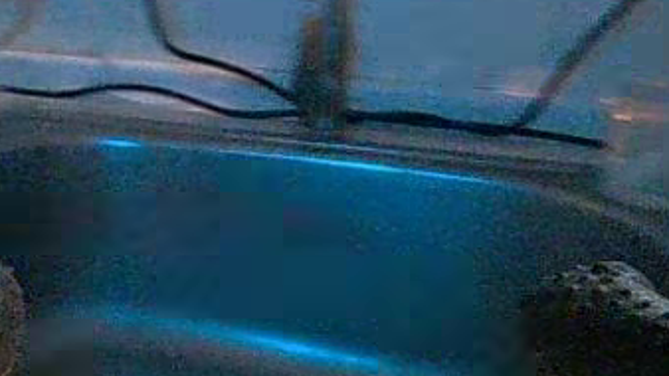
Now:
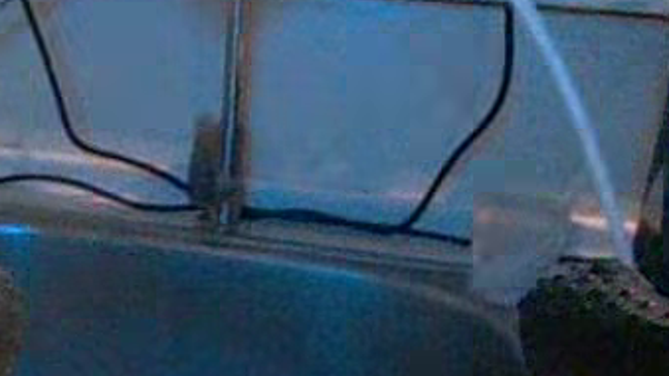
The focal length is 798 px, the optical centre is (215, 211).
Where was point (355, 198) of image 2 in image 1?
[466, 99]
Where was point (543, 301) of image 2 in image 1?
on the gripper
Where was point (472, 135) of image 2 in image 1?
[601, 25]
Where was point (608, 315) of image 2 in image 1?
on the gripper
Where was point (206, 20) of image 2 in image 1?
out of view
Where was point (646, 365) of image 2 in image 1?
on the gripper
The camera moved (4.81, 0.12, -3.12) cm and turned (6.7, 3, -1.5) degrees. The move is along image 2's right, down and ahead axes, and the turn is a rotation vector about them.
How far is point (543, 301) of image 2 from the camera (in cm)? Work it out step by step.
Same point in image 1: it moves with the camera, so can't triangulate
Depth by eye: about 9.8 cm
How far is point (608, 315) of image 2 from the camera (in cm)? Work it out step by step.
Same point in image 1: it moves with the camera, so can't triangulate
Depth by eye: about 8.5 cm
